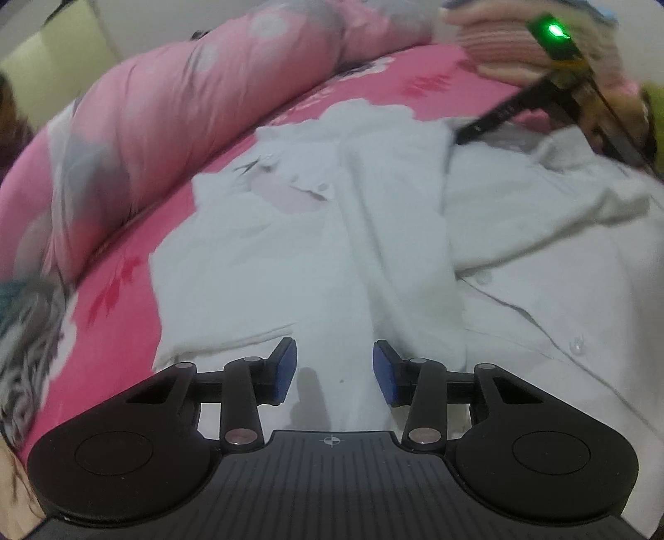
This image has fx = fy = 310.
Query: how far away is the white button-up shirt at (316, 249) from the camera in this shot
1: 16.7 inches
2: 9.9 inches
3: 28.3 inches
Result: 2
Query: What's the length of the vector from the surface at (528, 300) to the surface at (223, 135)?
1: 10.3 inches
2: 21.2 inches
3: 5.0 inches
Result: 2
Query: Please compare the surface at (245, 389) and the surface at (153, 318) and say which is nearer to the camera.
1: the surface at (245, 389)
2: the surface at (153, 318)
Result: 1
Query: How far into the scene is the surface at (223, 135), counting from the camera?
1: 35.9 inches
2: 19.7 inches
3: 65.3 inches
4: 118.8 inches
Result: 2
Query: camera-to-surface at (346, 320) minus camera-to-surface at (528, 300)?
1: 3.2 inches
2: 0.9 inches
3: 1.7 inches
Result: 3
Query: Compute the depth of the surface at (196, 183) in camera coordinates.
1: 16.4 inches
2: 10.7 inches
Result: 1
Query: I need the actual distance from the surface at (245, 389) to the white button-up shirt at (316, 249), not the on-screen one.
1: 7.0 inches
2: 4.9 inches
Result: 1
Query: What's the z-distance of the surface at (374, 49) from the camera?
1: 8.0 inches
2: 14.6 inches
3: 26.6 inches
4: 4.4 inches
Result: 3
